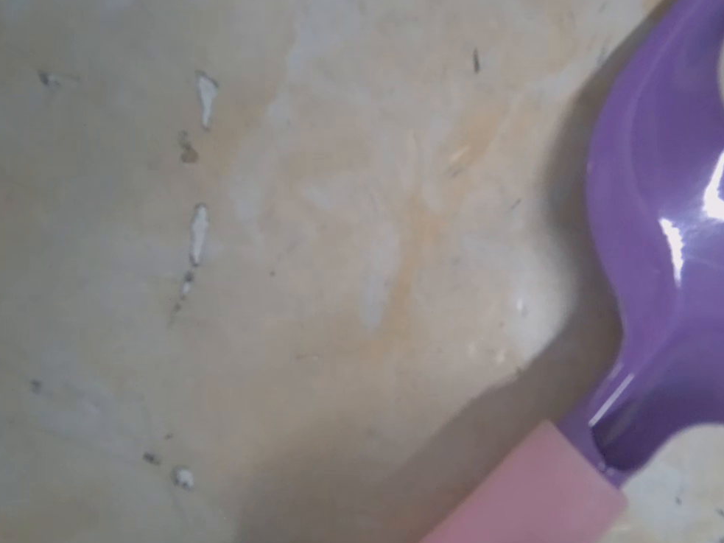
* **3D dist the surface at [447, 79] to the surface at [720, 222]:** 4.8 cm
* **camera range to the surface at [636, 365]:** 7.8 cm
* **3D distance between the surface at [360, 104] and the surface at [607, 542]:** 8.5 cm
